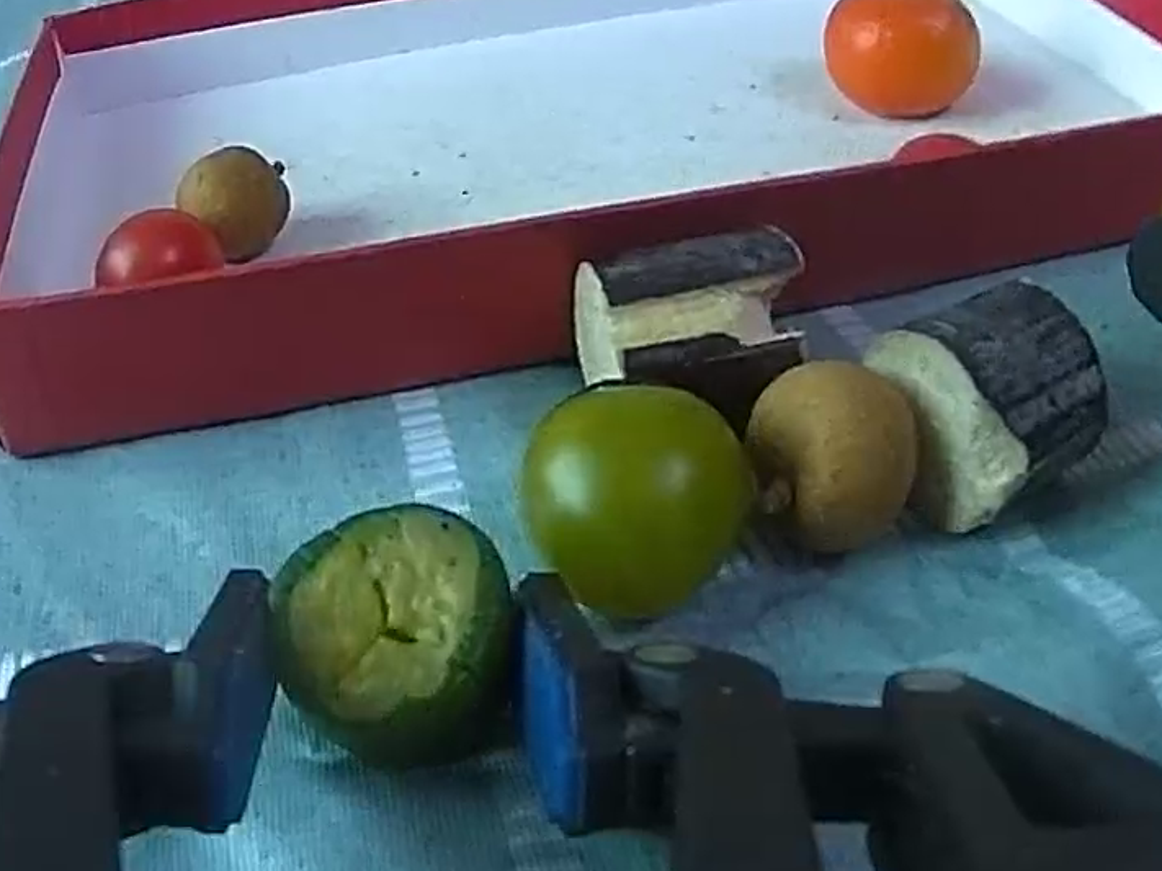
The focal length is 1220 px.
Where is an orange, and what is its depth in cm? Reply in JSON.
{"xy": [901, 40], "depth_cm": 30.2}
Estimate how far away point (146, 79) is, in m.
0.38
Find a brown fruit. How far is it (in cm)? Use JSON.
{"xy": [827, 438], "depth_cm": 17.8}
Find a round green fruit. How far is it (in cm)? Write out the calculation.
Pixel: (638, 482)
Opposite edges: (562, 403), (707, 578)
Apparent size = sqrt((707 - 562)**2 + (578 - 403)**2) = 227 px
Actual size ~ 3.3 cm
Distance from the camera = focal length * actual size / apparent size = 1220 * 3.3 / 227 = 17.7 cm
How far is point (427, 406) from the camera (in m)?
0.23
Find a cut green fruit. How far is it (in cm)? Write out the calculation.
Pixel: (393, 615)
Opposite edges: (392, 507), (392, 767)
Apparent size = 767 - 507 = 260 px
Actual size ~ 3.2 cm
Distance from the camera = focal length * actual size / apparent size = 1220 * 3.2 / 260 = 15.0 cm
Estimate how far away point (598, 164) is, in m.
0.31
